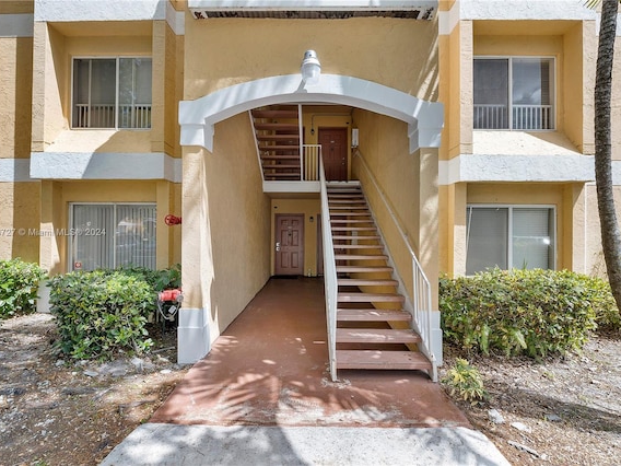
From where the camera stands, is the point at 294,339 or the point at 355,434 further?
the point at 294,339

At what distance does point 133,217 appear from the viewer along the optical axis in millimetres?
6765

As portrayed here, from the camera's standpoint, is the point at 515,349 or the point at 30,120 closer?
the point at 515,349

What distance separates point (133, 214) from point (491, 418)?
7068 millimetres

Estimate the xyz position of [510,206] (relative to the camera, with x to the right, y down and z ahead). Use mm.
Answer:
(4063, -544, 6244)

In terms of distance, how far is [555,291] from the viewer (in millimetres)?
4294

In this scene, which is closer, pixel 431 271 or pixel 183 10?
pixel 431 271

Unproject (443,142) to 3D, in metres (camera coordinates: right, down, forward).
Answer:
(2.67, -1.81, 6.18)

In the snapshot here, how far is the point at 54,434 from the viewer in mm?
2867

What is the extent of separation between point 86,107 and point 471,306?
829 centimetres

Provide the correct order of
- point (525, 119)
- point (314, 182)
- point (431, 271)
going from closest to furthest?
point (431, 271), point (525, 119), point (314, 182)

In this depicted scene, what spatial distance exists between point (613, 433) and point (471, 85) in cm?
542

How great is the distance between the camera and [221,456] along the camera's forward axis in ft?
8.20

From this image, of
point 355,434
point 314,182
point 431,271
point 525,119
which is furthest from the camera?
point 314,182

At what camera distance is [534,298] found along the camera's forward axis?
425cm

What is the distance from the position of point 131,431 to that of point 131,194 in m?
5.09

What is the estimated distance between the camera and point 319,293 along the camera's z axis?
8161 mm

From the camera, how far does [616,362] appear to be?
430cm

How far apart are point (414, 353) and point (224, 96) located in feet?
14.0

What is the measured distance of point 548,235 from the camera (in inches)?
248

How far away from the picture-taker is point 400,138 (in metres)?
5.08

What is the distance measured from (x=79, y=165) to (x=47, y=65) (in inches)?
84.8

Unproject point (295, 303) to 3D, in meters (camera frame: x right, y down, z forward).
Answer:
(-0.33, 1.61, 7.12)
